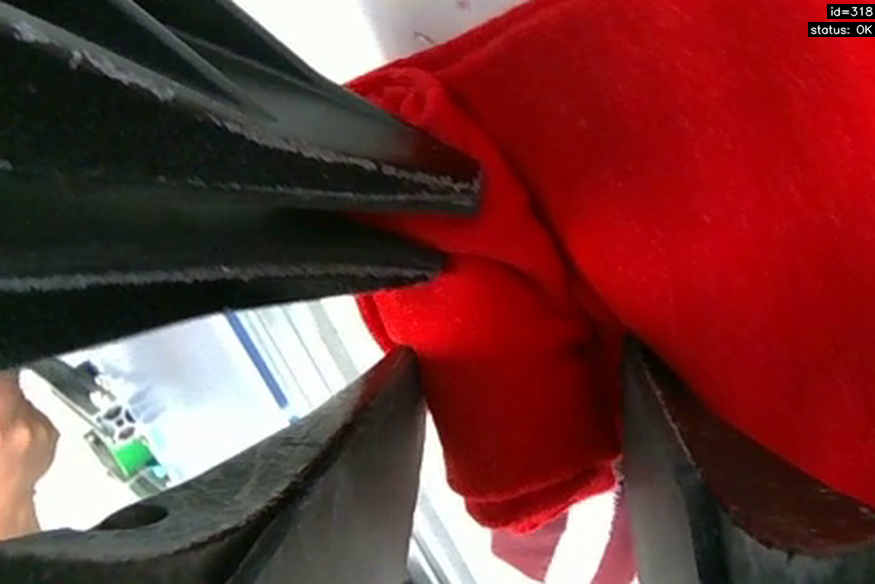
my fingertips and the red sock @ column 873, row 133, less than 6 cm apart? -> no
